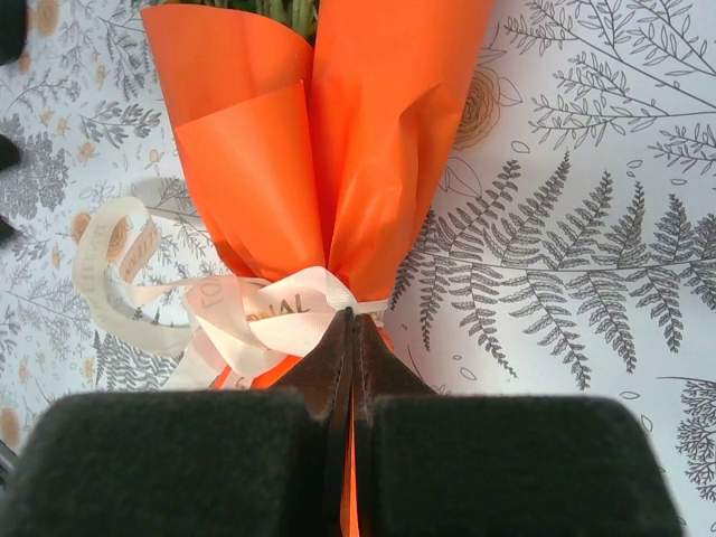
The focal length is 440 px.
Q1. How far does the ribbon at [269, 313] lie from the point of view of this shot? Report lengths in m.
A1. 0.176 m

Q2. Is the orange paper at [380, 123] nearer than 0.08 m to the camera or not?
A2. no

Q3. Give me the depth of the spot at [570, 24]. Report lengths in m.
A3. 0.188 m

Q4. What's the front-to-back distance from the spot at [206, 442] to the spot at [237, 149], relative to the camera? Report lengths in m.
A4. 0.139 m

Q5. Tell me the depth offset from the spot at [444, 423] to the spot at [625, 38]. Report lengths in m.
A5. 0.145 m

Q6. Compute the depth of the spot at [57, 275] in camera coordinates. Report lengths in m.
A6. 0.397 m

